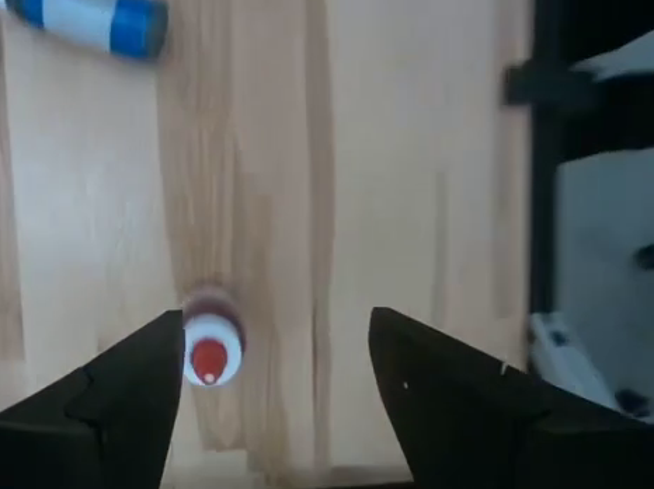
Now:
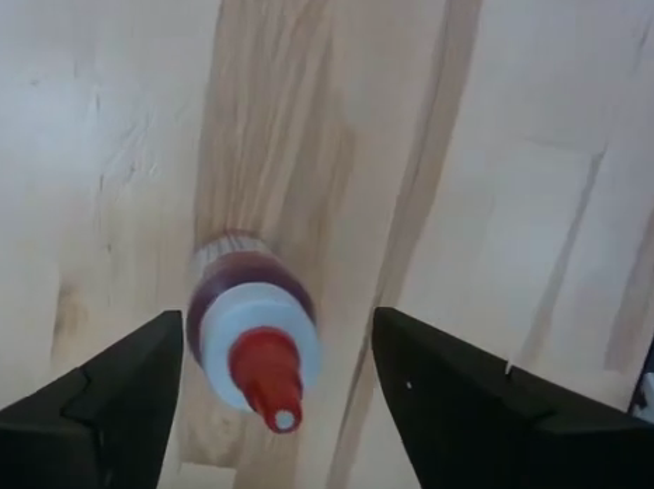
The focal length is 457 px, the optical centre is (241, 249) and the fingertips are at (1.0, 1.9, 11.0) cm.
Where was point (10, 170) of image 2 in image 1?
[50, 275]
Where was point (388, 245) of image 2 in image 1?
[311, 269]
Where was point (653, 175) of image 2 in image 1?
[486, 173]
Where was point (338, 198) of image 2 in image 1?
[268, 243]
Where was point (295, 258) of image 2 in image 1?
[250, 293]
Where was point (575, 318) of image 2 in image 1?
[464, 285]
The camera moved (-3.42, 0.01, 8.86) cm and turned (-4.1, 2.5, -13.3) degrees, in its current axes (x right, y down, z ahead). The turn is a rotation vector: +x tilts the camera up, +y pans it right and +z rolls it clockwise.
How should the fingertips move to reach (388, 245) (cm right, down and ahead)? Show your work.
Same point in image 1: (311, 269)
Lens distortion: small
Corrected for the turn = (311, 269) rotated by (4.1, -2.5, 13.3) degrees = (288, 250)
Parallax in x = 288 - 388 = -100 px
Pixels from centre = 288 - 241 = 47 px
Depth = (focal length × move right - pixels from centre × move ahead) / parallax = (457 × (-3.42) - 47 × 8.86) / (-100) = (-1562.94 - 416.42) / (-100) = -1979.36 / (-100) = 19.8 cm
Right of the camera = (x - centre x) × depth / focal length = (388 - 241) × 19.8 / 457 = 6.4 cm
Down from the camera = (y - centre y) × depth / focal length = (245 - 249) × 19.8 / 457 = -0.2 cm
Offset = (right, down, depth) - fingertips = (6.4, -0.2, 19.8) - (1.0, 1.9, 11.0) = (5.4, -2.1, 8.8) cm
Is that point where the fingertips would close? no
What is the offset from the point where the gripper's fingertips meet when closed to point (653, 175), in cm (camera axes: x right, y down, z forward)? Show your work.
Same point in image 1: (486, 173)
Lens distortion: small
Corrected for the turn = (486, 173) rotated by (4.1, -2.5, 13.3) degrees = (478, 197)
Parallax in x = 478 - 653 = -175 px
Pixels from centre = 478 - 241 = 237 px
Depth = (focal length × move right - pixels from centre × move ahead) / parallax = (457 × (-3.42) - 237 × 8.86) / (-175) = (-1562.94 - 2099.82) / (-175) = -3662.76 / (-175) = 20.9 cm
Right of the camera ≈ 19.1 cm
Down from the camera ≈ -3.4 cm
Offset = (right, down, depth) - fingertips = (19.1, -3.4, 20.9) - (1.0, 1.9, 11.0) = (18.1, -5.3, 9.9) cm
Is that point where the fingertips would close? no
